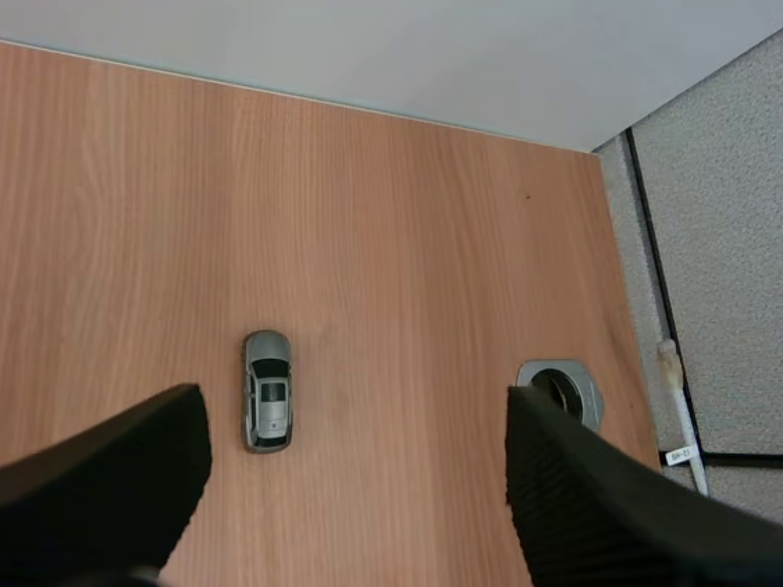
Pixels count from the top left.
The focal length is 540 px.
length estimate for the car:
0.068 m.
breadth of the car:
0.025 m.
